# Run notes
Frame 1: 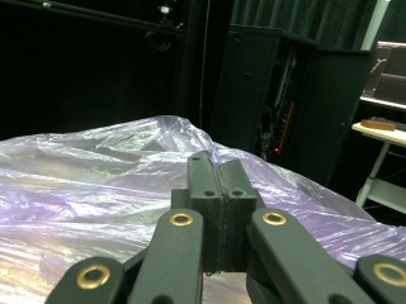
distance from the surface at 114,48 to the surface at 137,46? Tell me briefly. ~0.13 metres
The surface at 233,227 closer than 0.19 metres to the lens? Yes
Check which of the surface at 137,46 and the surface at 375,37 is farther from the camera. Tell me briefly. Farther: the surface at 375,37
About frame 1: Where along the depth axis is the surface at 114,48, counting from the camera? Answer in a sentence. It's roughly 1.42 metres from the lens.
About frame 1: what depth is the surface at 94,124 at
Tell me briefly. Maybe 1.51 metres.
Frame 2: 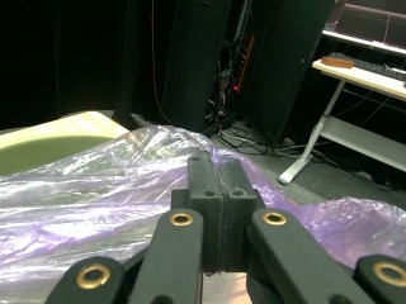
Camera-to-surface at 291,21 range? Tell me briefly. 1.64 metres.
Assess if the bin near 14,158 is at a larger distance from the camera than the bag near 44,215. Yes
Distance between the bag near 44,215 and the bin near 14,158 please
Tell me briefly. Somewhere around 0.11 metres.
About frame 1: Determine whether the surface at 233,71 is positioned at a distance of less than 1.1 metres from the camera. No
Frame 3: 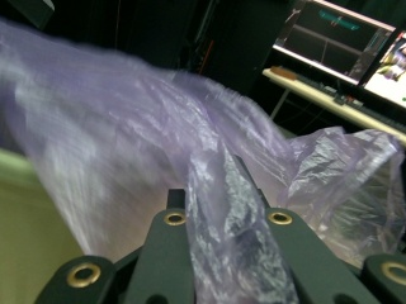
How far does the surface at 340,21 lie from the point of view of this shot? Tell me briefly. Roughly 1.68 metres.
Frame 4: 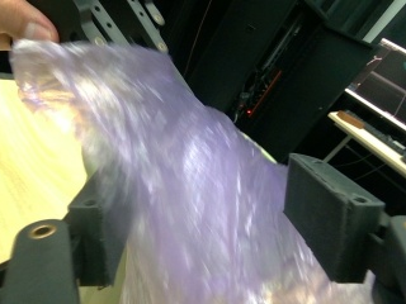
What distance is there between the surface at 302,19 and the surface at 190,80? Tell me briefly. Just about 0.87 metres.
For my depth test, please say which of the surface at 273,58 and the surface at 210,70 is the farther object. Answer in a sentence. The farther one is the surface at 273,58.
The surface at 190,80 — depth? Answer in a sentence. It's roughly 1.84 metres from the lens.
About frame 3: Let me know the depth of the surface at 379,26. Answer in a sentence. It's about 1.62 metres away.
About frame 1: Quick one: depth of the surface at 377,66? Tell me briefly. Maybe 1.69 metres.
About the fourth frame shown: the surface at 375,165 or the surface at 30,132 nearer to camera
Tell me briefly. The surface at 30,132, I think.
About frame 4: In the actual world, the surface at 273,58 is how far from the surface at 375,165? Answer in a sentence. I'd say 1.01 metres.
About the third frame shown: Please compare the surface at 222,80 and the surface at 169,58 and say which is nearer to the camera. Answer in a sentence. The surface at 169,58 is nearer.
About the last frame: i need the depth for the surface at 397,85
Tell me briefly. 1.66 metres, roughly.
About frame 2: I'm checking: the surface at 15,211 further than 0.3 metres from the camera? No
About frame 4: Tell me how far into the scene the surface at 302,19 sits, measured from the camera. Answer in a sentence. It's 1.89 metres away.
